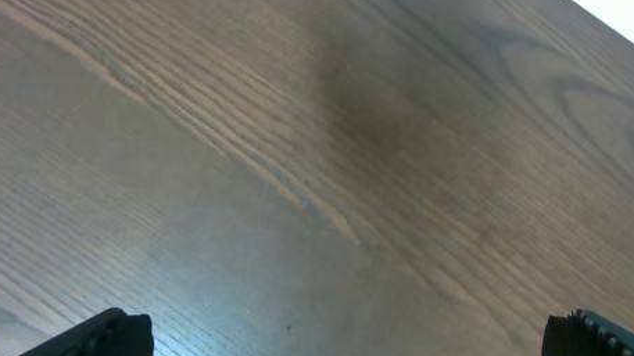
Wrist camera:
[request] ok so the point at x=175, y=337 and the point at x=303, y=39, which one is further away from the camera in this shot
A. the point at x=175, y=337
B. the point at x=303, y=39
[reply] B. the point at x=303, y=39
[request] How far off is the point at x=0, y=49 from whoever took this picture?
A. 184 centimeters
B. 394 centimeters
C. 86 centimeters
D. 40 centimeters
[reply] D. 40 centimeters
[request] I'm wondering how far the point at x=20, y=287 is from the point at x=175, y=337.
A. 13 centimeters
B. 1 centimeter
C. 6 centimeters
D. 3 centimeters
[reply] A. 13 centimeters
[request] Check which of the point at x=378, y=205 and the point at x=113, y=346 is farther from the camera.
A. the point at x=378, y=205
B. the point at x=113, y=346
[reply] A. the point at x=378, y=205
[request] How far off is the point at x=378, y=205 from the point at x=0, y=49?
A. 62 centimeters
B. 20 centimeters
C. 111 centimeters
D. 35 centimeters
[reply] D. 35 centimeters
